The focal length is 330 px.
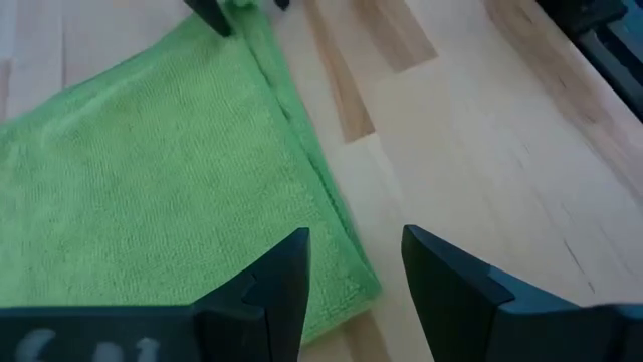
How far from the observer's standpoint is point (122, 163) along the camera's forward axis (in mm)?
181

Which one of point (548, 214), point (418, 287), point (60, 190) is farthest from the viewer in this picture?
point (60, 190)

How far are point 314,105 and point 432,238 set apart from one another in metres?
0.100

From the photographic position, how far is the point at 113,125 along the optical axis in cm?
19.3

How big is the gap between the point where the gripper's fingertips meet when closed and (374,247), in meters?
0.030

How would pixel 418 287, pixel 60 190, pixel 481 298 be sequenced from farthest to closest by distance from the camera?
pixel 60 190
pixel 418 287
pixel 481 298

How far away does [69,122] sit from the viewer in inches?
7.97

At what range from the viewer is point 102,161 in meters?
0.185

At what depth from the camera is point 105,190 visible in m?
0.177

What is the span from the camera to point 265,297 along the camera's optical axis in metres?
0.061

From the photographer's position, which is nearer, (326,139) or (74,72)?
(326,139)

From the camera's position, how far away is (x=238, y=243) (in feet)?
0.491

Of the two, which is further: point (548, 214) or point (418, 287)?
point (548, 214)

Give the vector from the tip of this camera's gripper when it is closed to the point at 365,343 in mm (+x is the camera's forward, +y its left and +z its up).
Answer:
(15, -6, -42)

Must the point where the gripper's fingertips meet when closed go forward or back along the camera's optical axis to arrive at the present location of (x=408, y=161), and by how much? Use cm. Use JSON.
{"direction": "forward", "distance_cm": 3.7}

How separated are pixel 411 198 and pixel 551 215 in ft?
0.176

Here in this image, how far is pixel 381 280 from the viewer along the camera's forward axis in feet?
0.431

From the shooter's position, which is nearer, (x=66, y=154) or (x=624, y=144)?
(x=624, y=144)

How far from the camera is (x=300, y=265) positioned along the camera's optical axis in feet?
0.277

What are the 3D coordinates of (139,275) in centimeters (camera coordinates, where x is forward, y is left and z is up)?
(15.5, 8.9, -4.3)

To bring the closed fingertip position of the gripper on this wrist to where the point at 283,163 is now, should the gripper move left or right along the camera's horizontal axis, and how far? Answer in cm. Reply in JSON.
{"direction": "left", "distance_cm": 3.0}

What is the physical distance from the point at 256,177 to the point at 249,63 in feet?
0.235

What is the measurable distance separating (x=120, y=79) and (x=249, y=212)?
0.135 m

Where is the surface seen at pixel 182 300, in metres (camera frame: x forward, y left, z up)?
(0.146, 0.064, -0.052)

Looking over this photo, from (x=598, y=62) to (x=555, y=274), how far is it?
97 mm

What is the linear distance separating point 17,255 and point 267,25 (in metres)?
0.189

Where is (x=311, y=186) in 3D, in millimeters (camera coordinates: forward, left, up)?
(152, 6, -1)
